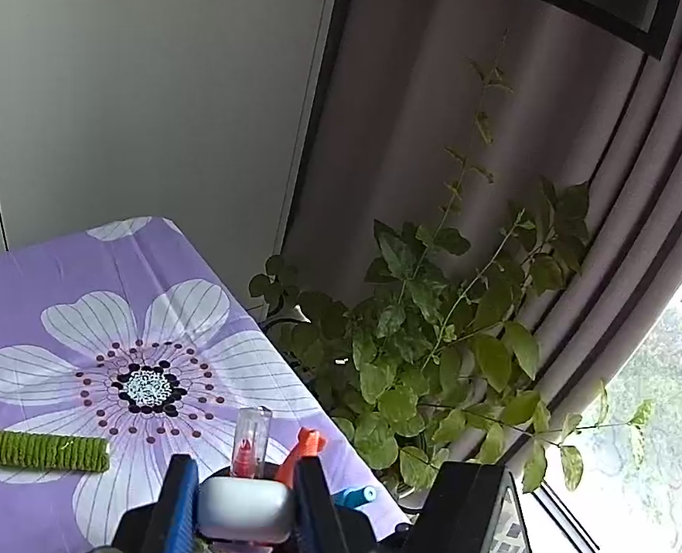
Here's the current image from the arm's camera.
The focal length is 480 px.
Q: Estimate how far from the lens point <460, 381> is.
a: 59.2 in b: 39.4 in c: 26.2 in
A: c
Q: I'd like the distance from the camera to point <565, 504>.
a: 22.5 in b: 67.3 in c: 116.3 in d: 38.9 in
A: d
Q: Work out whether point <427, 83> or point <270, 450> is the more distant one.
a: point <427, 83> b: point <270, 450>
A: a
Q: Depth reading at point <38, 127>?
a: 20.0 in b: 11.0 in c: 66.9 in d: 36.6 in
A: a
Q: Point <415, 310> — depth?
a: 12.3 in b: 42.5 in c: 22.9 in
A: c
Q: Distance of point <460, 381> relative to point <408, 459>?
a: 2.8 in b: 5.4 in
A: b
Q: Point <408, 459> — depth?
a: 41.1 in b: 24.0 in
A: b
Q: Point <270, 450> and point <427, 83>: distance?
a: 13.1 in b: 23.7 in
A: b
